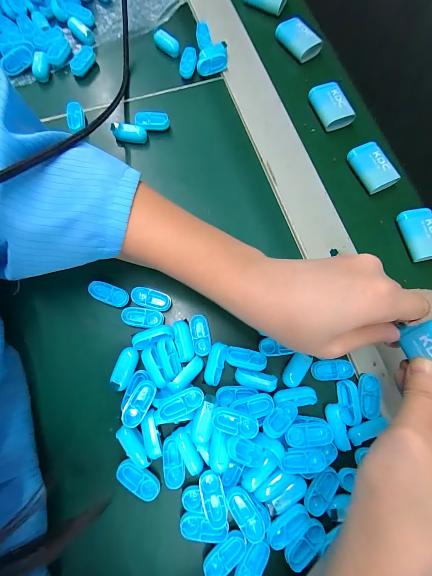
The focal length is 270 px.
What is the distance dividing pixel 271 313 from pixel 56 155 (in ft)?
0.577

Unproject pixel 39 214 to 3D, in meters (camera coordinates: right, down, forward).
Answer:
(-0.108, -0.045, 0.163)

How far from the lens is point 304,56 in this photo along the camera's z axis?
1.037 feet

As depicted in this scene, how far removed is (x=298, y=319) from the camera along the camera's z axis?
0.157 meters

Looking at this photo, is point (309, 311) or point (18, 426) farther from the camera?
point (18, 426)

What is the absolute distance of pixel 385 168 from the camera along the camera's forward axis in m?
0.271

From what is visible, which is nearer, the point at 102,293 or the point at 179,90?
the point at 102,293

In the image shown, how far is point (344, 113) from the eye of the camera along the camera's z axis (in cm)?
28.1

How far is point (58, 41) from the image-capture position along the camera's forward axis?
289 millimetres

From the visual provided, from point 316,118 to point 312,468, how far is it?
1.116ft

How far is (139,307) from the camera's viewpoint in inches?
8.93

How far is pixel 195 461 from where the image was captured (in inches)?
7.74

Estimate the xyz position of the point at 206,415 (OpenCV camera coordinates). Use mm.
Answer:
(-7, 94, 196)

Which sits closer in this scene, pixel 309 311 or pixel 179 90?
pixel 309 311

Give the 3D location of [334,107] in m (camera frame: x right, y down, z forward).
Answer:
(0.127, -0.192, 0.286)

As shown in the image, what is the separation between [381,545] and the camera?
5.18 inches

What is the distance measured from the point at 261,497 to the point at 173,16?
1.602 feet

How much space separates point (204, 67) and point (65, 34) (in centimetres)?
16.2

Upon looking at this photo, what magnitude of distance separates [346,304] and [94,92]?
356 millimetres

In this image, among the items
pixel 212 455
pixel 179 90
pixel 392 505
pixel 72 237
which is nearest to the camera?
pixel 392 505

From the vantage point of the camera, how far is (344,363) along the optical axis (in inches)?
8.70

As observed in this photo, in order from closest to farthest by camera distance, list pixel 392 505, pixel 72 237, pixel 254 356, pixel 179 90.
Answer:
pixel 392 505 < pixel 72 237 < pixel 254 356 < pixel 179 90

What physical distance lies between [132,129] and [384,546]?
0.355 metres
